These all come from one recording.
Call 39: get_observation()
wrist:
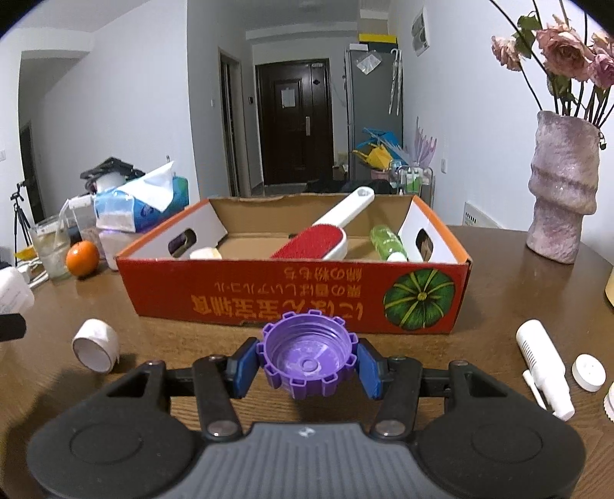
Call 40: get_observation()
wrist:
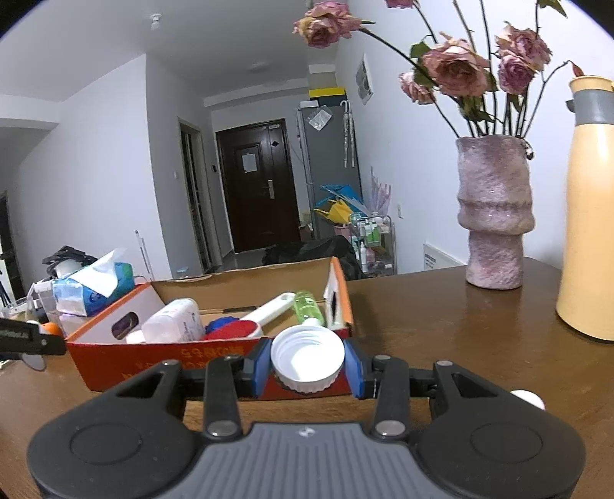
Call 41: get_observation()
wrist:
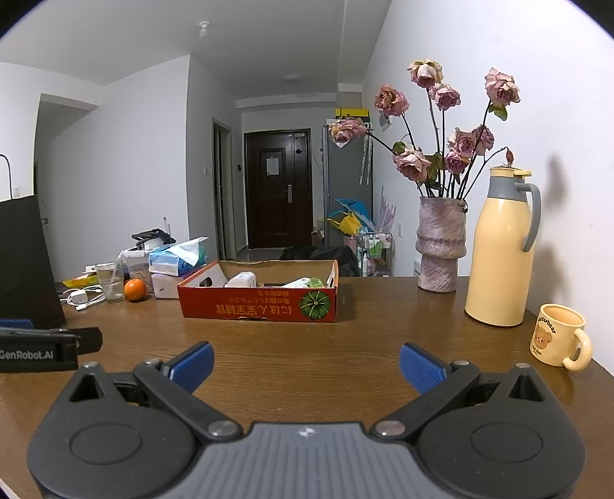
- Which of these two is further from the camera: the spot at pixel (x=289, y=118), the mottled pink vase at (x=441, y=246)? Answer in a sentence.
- The spot at pixel (x=289, y=118) sits farther back.
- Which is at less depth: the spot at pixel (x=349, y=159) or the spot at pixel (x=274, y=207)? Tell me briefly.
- Closer: the spot at pixel (x=349, y=159)
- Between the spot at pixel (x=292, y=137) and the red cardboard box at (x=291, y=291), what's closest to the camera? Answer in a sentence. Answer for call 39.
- The red cardboard box at (x=291, y=291) is in front.
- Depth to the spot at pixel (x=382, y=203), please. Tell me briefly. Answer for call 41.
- About 104.9 inches.
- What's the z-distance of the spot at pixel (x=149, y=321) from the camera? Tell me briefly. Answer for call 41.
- Roughly 22.1 inches.
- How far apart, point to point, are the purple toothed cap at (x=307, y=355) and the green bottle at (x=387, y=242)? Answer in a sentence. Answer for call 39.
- They're about 9.4 inches apart.
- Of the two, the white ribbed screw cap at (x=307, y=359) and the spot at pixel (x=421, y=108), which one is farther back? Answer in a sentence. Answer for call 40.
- The spot at pixel (x=421, y=108) is further.
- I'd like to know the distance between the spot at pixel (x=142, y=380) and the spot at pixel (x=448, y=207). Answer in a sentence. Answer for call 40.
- My estimate is 48.5 inches.
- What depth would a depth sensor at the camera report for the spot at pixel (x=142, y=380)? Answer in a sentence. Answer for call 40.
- I'd estimate 2.9 inches.
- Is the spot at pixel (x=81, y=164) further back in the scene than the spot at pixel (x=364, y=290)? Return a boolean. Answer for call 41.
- True
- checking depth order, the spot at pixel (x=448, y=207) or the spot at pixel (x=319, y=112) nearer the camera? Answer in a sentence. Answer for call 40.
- The spot at pixel (x=448, y=207) sits closer.
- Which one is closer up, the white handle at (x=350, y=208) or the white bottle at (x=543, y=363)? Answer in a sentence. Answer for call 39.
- The white bottle is the nearer one.
